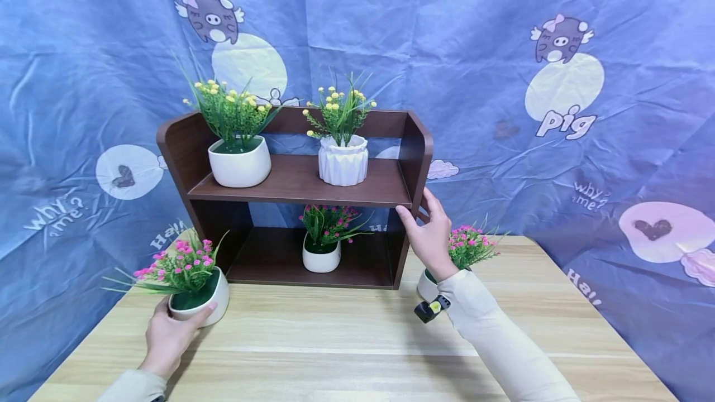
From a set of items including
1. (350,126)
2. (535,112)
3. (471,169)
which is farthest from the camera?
(471,169)

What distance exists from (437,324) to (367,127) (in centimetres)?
47.7

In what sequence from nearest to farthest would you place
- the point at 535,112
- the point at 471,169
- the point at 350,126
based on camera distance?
the point at 350,126, the point at 535,112, the point at 471,169

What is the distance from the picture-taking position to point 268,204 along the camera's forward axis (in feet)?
2.32

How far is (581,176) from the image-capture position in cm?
58.6

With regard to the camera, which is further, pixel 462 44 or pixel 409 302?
pixel 409 302

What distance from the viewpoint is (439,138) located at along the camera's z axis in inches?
23.63

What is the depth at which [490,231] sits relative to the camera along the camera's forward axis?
0.74m

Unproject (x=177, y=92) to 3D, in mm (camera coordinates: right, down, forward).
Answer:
(-338, -236, 503)

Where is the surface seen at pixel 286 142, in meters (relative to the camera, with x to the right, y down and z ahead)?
(-0.149, -0.150, 0.589)

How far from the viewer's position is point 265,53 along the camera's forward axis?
1.567ft

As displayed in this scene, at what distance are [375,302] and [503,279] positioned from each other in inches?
12.82

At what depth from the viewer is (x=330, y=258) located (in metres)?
0.58

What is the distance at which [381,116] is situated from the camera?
53.2cm

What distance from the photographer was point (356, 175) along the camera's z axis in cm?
47.2

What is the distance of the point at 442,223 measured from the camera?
15.79 inches

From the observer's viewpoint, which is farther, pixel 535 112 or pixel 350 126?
pixel 535 112

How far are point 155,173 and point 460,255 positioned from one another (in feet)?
2.27

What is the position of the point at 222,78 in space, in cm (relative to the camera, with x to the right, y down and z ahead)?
(-24.8, -26.3, 49.7)

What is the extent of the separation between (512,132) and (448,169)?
0.515 ft

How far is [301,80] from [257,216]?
409mm

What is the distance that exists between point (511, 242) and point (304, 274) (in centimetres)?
56.3
